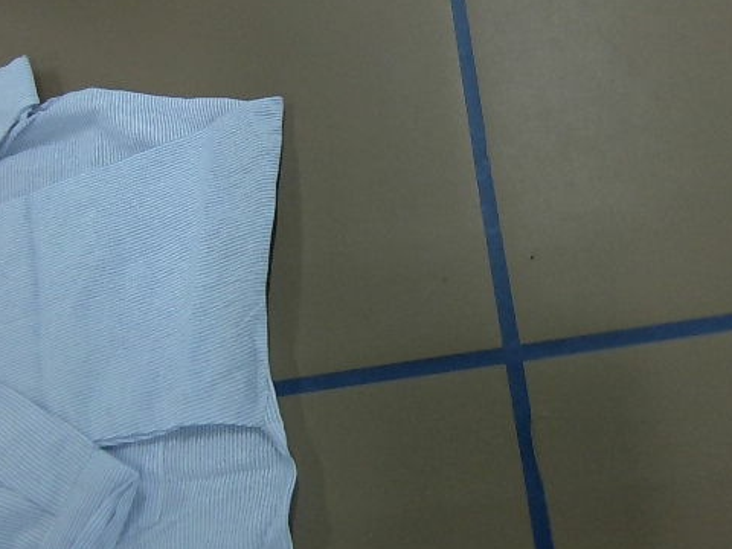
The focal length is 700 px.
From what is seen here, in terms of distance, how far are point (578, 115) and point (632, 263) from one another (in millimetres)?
103

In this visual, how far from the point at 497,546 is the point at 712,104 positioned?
292mm

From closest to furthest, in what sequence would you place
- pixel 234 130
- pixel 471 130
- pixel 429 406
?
pixel 429 406 < pixel 471 130 < pixel 234 130

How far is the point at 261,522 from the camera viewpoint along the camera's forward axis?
0.402m

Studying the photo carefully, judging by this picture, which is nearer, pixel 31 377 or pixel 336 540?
pixel 336 540

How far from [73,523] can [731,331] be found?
0.392 metres

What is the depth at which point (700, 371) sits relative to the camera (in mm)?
378

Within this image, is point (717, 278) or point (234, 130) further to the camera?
point (234, 130)

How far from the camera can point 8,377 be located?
18.55 inches

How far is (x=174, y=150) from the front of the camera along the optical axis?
497mm

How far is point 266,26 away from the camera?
51.4cm

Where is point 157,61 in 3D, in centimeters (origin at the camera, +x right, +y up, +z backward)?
(-15.2, 15.6, -52.6)

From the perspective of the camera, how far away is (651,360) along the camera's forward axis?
0.386 meters

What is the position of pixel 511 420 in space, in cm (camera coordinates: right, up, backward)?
(8.2, -8.2, -39.4)

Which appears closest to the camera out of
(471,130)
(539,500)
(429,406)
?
(539,500)

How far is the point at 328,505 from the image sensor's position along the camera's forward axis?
0.403m

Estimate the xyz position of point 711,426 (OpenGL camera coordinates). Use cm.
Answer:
(18.6, -8.2, -36.9)

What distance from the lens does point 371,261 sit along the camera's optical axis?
1.449ft

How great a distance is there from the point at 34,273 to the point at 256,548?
24.2cm

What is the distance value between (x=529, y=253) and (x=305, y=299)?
0.463 ft

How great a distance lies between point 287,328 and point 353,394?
60 millimetres

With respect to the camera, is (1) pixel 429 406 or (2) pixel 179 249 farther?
(2) pixel 179 249

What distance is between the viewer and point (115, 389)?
45.0cm
